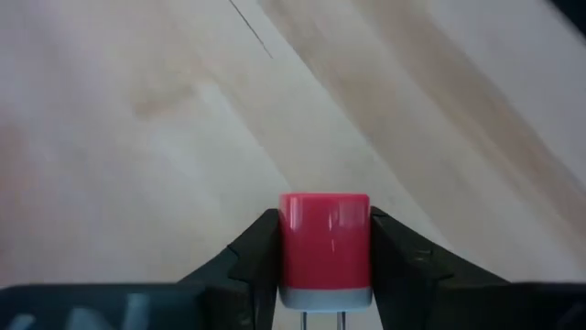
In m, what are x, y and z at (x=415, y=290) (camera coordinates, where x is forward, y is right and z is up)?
(0.066, 0.027, -0.027)

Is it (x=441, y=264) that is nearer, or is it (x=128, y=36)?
(x=441, y=264)

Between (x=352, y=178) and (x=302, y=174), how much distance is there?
0.081 ft

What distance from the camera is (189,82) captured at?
0.511 ft

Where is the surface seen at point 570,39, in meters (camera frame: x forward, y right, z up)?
(0.166, 0.155, 0.072)

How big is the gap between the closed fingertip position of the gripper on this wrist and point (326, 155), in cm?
4.8

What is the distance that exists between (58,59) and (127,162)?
7.0 cm

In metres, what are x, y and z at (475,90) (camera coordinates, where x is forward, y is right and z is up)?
(0.159, 0.097, 0.042)

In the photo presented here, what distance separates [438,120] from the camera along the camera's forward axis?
155 millimetres

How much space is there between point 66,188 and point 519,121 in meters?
0.236

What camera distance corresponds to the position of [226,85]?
156mm

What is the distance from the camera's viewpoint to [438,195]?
0.488 ft

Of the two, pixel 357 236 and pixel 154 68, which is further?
pixel 154 68

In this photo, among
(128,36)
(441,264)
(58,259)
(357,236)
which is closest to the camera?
(441,264)

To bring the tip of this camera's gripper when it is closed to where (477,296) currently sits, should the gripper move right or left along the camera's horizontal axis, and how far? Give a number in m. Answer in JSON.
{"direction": "right", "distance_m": 0.019}

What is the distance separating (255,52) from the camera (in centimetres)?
16.0

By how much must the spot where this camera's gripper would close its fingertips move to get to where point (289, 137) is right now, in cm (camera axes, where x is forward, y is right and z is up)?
(4.2, -1.3, 3.5)

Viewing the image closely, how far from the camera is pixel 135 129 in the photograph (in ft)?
0.494

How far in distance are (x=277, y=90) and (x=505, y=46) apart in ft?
0.426

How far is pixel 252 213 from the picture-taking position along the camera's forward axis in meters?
0.145

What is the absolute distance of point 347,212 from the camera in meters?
0.087

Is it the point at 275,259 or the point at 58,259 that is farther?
the point at 58,259

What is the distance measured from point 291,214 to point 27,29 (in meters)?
0.181

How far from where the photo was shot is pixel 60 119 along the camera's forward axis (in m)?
0.150

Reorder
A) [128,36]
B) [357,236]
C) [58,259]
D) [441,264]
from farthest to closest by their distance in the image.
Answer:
[128,36] → [58,259] → [357,236] → [441,264]

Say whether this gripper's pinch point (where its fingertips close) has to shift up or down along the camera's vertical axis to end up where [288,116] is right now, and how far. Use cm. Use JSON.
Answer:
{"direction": "up", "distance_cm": 4.5}

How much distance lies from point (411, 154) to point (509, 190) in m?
0.054
